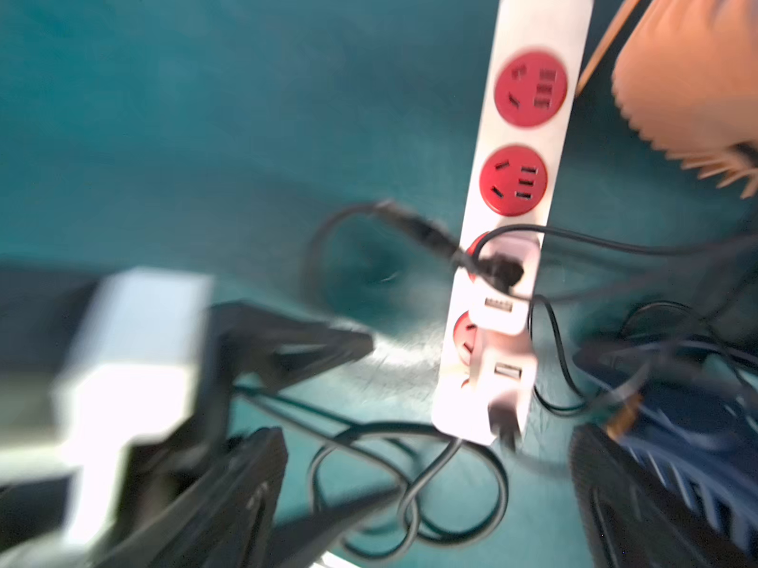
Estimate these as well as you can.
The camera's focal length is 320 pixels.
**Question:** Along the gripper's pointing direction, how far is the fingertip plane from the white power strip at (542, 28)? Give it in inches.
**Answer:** 6

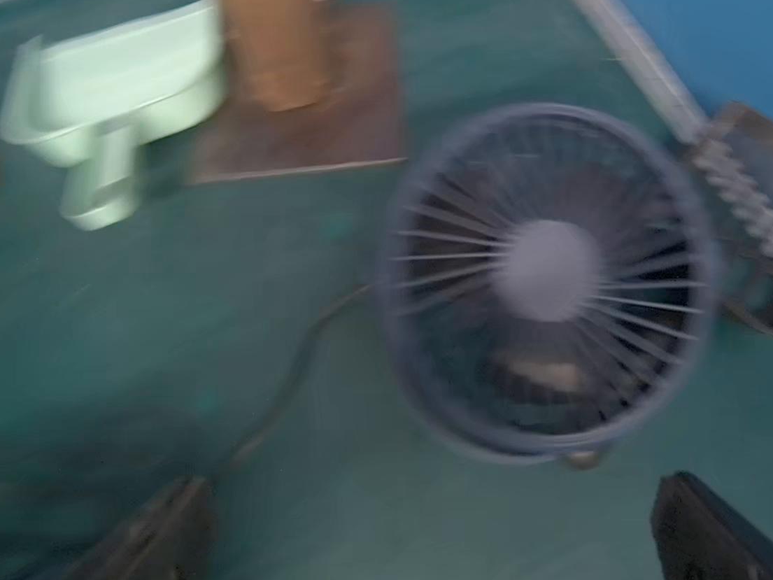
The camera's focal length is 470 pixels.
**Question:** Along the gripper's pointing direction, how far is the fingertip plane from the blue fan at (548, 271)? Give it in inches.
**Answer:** 4

